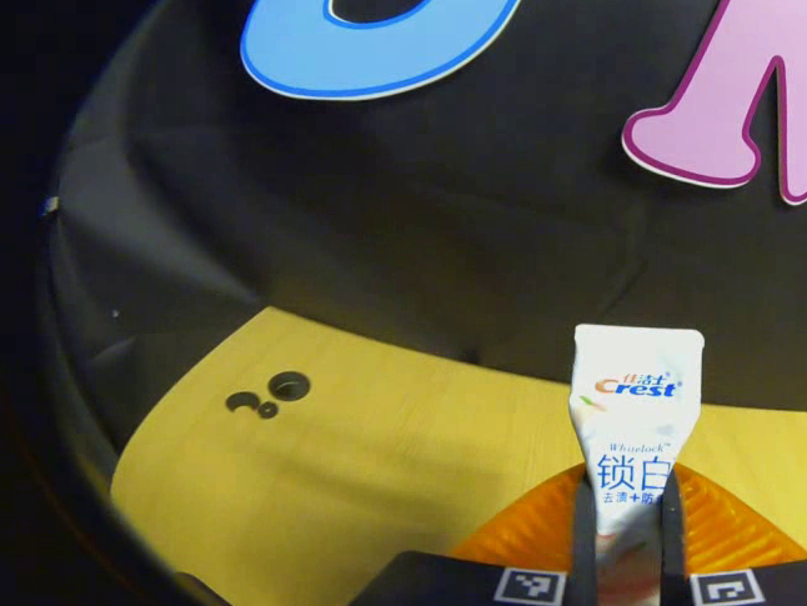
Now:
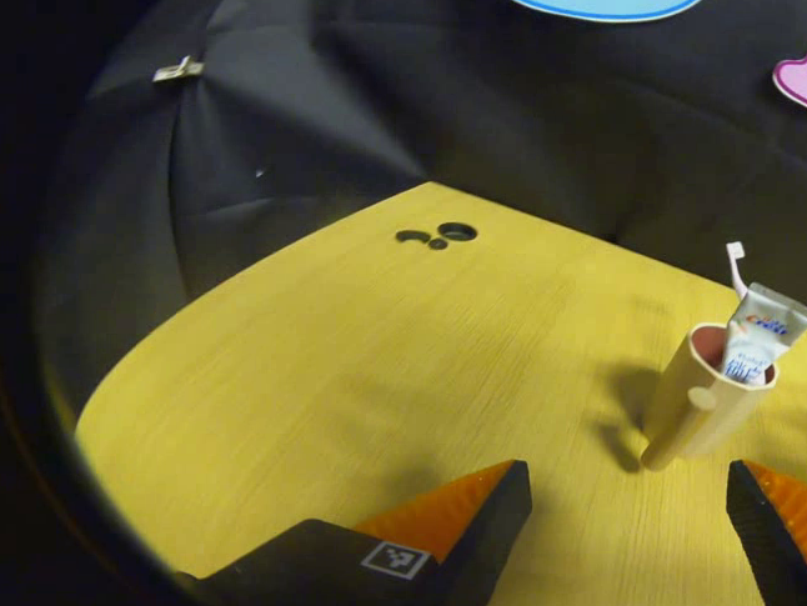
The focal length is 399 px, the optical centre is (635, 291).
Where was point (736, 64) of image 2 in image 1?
[571, 130]
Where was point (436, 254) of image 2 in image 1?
[268, 425]
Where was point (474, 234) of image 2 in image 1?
[307, 386]
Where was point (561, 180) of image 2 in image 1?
[387, 307]
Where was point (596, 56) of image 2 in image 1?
[383, 146]
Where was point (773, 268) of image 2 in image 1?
hidden
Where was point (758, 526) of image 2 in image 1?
on the gripper
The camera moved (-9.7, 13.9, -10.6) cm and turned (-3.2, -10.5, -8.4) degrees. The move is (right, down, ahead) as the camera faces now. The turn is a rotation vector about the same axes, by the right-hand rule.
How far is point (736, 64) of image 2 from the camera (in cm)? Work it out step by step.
Same point in image 1: (571, 130)
Lens distortion: too large to triangulate
Estimated depth ~ 39.7 cm
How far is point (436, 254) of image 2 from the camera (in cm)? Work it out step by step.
Same point in image 1: (268, 425)
Lens distortion: too large to triangulate
Estimated depth ~ 43.1 cm
